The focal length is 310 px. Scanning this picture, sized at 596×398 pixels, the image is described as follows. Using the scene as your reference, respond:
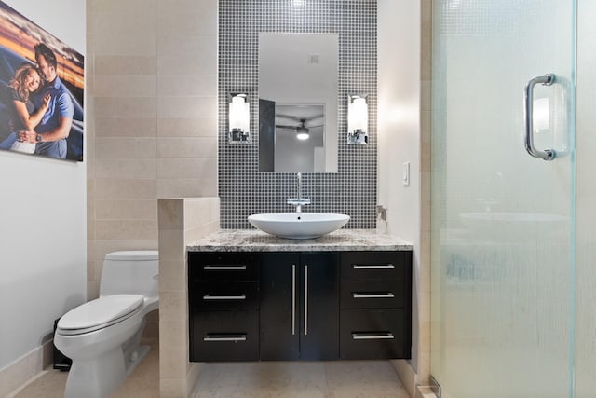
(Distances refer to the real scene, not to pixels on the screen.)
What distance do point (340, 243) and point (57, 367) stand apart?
185 cm

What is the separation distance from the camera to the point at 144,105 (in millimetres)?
2223

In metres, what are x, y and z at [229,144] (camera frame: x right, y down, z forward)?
(-0.50, -0.40, 2.26)

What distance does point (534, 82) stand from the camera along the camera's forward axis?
2.82 ft

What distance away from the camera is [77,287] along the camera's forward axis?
2.14 m

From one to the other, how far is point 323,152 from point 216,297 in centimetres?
123

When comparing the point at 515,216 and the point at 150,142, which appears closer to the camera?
the point at 515,216

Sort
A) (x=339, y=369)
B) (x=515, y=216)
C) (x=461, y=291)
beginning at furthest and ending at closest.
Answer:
(x=339, y=369)
(x=461, y=291)
(x=515, y=216)

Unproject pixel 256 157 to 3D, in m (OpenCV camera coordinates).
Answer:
(-0.30, -0.30, 2.26)

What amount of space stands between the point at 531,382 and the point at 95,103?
2.78m

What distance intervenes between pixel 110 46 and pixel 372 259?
2300 mm

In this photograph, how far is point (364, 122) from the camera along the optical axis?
2.19 meters

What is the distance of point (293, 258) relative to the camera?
1.62 metres

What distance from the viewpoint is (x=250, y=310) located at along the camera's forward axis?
1.60 metres

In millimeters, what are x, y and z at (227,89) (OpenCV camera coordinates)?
(-508, -787, 2250)

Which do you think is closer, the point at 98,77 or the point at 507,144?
the point at 507,144

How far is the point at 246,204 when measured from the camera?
2260 millimetres

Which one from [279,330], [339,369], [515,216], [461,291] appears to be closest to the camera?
[515,216]

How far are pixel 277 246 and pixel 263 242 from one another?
12 cm

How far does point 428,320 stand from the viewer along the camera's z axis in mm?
1543

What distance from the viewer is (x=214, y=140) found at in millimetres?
2244

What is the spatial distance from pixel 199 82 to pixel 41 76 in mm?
902

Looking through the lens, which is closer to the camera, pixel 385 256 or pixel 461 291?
pixel 461 291
